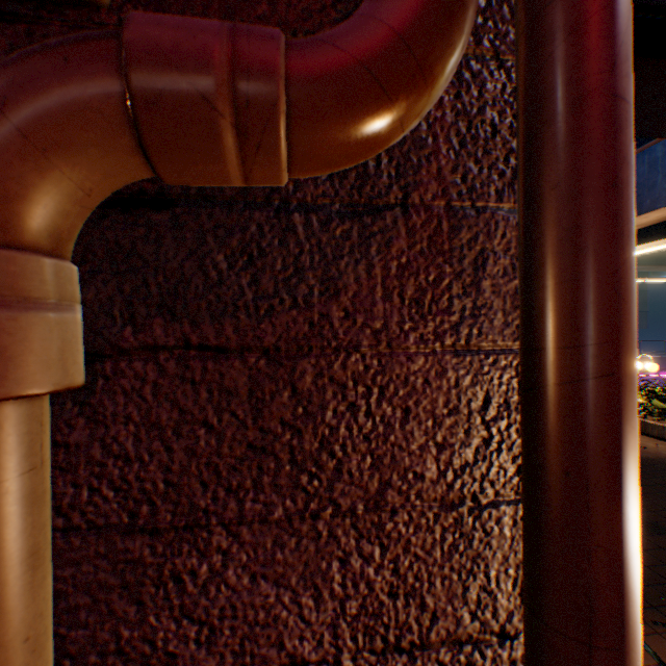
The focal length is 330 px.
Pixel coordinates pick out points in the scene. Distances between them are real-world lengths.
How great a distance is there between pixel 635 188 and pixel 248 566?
15.5 meters

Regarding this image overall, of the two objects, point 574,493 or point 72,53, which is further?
point 574,493

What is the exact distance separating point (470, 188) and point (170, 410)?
0.98 metres

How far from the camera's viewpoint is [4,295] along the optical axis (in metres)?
0.51

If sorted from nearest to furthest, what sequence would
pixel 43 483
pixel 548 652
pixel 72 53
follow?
pixel 72 53
pixel 43 483
pixel 548 652

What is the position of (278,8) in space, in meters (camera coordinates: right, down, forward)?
(-0.14, -0.83, 0.85)

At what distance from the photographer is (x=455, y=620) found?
0.90 metres

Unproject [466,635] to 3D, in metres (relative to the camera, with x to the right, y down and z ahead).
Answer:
(0.36, 0.82, 0.90)

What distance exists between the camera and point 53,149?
1.70 ft

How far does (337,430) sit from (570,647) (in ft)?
1.93

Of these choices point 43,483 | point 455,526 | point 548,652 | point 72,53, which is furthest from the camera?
point 455,526

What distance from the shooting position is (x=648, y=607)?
369 centimetres

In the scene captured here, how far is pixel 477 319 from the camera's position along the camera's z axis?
2.98ft

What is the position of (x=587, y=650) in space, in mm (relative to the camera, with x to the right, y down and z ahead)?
(450, 563, 589)

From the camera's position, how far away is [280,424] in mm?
849

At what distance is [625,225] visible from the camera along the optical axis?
1.92 ft

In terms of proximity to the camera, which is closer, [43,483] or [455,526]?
[43,483]

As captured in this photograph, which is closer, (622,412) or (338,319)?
(622,412)

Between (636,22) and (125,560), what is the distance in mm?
9401

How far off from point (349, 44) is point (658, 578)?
640cm

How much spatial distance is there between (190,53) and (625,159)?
743 millimetres

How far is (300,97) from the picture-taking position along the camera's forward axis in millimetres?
541

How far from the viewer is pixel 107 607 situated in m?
0.80
